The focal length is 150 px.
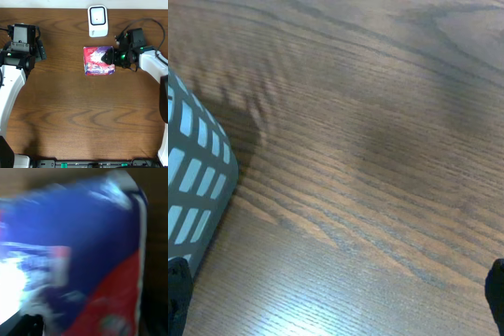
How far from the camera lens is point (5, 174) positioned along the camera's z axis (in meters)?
0.185

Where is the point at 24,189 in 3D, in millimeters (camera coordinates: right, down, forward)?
(-65, -68, 167)

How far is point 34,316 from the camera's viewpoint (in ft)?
0.259

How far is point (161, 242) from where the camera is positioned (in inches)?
3.68

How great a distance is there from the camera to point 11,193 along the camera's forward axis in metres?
0.181

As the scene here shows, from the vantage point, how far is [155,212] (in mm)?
94

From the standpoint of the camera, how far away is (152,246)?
0.317 ft

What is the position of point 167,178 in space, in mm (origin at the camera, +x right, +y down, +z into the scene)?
(50, -44, 88)

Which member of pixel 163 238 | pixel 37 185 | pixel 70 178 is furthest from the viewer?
pixel 37 185

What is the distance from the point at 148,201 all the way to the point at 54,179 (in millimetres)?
89

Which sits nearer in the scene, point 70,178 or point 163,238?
point 163,238

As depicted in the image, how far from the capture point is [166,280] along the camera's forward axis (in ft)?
0.309

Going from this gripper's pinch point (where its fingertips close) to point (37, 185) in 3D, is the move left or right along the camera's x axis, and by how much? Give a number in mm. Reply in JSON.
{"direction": "left", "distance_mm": 50}

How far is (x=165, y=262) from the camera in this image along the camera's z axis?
0.306 ft

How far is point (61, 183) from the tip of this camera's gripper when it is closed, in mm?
107

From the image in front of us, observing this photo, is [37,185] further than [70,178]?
Yes

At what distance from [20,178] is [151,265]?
0.162 metres

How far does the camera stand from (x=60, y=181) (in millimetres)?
136

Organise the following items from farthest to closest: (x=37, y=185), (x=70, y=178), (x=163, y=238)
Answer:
(x=37, y=185) > (x=70, y=178) > (x=163, y=238)

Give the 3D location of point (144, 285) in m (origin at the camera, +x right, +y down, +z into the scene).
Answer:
(0.041, 0.023, 0.103)

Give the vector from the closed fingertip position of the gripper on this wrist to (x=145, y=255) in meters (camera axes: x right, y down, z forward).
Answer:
(0.038, -0.032, 0.005)

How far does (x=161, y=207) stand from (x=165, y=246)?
2.4 cm

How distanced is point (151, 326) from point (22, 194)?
0.173 meters

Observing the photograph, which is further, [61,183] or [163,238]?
[61,183]

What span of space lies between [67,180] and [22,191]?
0.066 m
